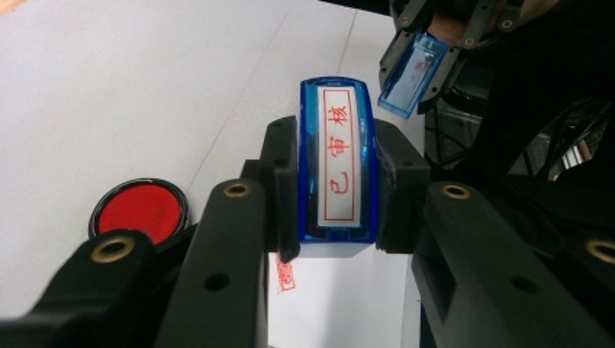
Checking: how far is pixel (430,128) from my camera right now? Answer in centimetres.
123.0
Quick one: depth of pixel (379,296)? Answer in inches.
8.9
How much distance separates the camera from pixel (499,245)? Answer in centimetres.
6.2
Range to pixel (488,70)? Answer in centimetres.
81.9
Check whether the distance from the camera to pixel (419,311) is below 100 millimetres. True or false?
False.
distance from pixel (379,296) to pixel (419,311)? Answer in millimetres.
31
